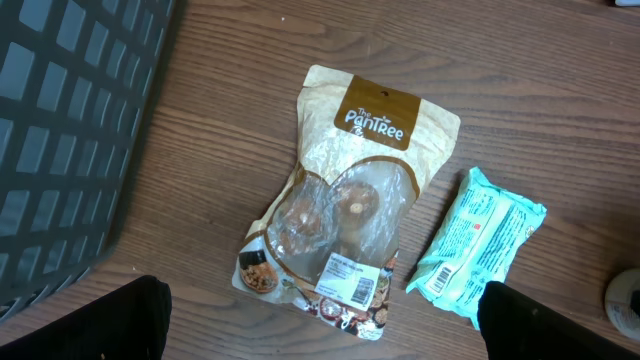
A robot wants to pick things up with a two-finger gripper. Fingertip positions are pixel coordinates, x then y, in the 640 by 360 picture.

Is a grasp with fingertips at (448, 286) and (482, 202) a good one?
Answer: No

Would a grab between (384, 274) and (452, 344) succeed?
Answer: No

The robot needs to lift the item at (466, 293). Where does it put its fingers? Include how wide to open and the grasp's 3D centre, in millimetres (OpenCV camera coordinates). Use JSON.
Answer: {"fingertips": [[419, 231], [500, 280]], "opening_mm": 87, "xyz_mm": [129, 70, 302]}

